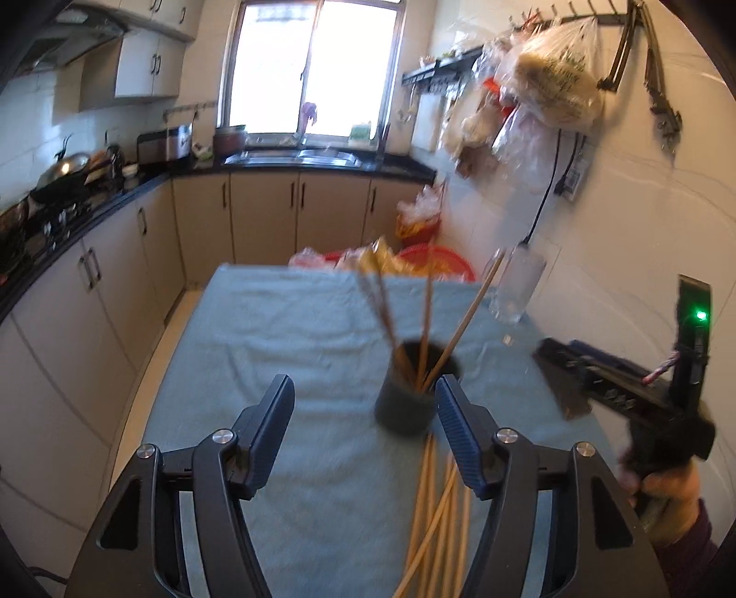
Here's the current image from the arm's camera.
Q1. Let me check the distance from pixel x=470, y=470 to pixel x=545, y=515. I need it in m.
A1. 0.325

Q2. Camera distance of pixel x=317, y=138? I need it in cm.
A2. 166.7

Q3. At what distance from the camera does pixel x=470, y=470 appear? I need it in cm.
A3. 7.4

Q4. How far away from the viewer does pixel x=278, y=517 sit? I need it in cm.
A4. 21.5

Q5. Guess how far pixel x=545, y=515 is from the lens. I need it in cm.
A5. 22.8

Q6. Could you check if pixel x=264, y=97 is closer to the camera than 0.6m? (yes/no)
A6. no

